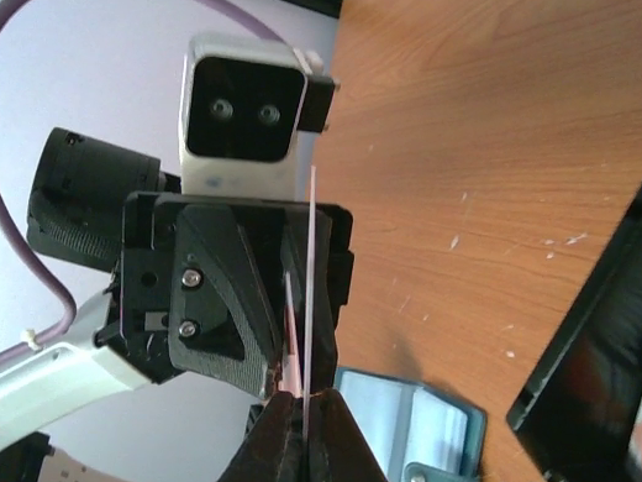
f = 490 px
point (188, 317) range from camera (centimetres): 18.6
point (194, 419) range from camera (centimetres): 85.7
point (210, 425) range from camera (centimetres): 86.9
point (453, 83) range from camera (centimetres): 44.7
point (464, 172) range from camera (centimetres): 40.8
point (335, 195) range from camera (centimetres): 66.9
